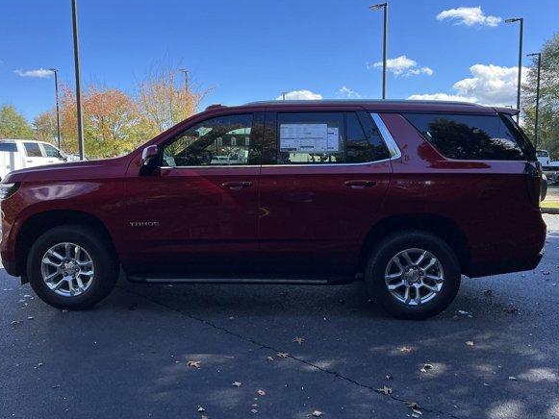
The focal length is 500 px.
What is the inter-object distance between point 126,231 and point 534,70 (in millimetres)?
53011

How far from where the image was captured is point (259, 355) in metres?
3.85

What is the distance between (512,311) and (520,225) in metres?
0.96

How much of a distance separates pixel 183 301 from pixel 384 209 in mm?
2277

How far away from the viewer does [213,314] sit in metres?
4.76

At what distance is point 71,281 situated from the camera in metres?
4.74

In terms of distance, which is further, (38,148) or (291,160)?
(38,148)

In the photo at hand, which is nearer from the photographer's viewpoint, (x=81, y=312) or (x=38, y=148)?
(x=81, y=312)

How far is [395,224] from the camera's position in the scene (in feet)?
15.2

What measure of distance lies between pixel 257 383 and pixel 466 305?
2.71 m

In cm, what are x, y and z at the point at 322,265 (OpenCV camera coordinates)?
(40, 52, 461)

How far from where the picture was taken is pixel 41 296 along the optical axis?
474 centimetres

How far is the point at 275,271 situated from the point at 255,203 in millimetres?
701

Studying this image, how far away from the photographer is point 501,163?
14.7 ft

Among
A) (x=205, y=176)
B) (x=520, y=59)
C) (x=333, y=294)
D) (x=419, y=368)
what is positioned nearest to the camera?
(x=419, y=368)

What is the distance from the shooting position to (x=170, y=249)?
456 centimetres

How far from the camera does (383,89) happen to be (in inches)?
781

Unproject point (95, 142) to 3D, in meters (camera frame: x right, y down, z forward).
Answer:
(-9.69, -3.53, 26.00)

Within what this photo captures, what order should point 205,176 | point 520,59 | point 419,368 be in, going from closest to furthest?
point 419,368, point 205,176, point 520,59

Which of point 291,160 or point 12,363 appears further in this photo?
point 291,160

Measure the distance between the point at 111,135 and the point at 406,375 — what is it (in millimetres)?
25121

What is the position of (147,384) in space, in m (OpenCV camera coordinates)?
(-0.89, 1.19, 3.36)

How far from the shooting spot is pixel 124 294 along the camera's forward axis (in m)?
5.39
